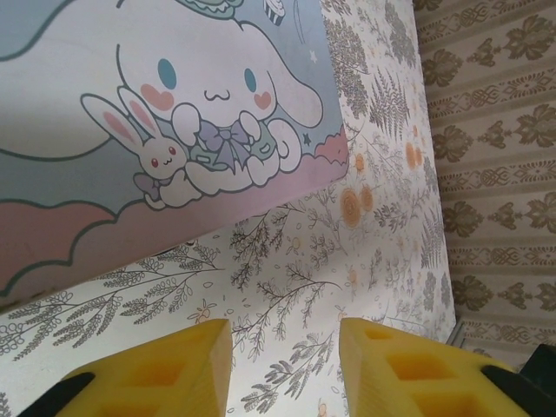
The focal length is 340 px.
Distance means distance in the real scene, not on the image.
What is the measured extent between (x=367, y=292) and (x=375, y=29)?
332mm

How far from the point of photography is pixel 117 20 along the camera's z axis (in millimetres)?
83

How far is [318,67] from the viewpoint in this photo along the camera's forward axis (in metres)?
0.16

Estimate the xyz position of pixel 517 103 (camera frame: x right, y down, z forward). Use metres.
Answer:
(0.392, -0.174, 0.555)

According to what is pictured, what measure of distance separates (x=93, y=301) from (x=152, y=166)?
0.287 feet

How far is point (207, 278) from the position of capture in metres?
0.19

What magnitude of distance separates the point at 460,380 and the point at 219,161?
0.08 metres

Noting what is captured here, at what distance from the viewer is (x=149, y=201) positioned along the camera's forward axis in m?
0.09

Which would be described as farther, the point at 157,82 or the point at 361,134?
the point at 361,134

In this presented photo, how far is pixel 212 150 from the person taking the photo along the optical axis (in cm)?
10.3

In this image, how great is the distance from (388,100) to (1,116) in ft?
1.46

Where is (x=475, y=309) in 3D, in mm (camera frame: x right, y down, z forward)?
(361, 187, 622)

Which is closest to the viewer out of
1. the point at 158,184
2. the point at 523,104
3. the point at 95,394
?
the point at 95,394

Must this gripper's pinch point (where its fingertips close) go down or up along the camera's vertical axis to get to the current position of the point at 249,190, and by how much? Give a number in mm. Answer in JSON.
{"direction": "up", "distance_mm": 41}

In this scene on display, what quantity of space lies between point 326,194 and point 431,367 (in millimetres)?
231

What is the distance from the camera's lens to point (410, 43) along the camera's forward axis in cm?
55.2

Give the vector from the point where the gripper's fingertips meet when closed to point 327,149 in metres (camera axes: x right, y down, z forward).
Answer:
(0.020, -0.062, 0.065)

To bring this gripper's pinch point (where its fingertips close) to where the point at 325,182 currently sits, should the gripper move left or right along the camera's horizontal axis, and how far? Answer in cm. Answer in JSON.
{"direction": "right", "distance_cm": 1.8}

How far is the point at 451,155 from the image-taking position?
62.3 centimetres

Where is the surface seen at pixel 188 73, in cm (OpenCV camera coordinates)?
(-2.7, -4.0, 9.8)

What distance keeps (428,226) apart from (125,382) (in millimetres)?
535

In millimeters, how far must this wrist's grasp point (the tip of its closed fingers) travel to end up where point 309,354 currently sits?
181

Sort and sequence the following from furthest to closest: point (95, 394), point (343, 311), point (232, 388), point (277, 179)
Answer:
point (343, 311) → point (232, 388) → point (277, 179) → point (95, 394)

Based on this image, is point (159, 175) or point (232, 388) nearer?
point (159, 175)

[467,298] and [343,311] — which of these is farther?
[467,298]

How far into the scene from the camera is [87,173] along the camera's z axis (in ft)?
0.24

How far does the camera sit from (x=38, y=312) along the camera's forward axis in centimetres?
12.6
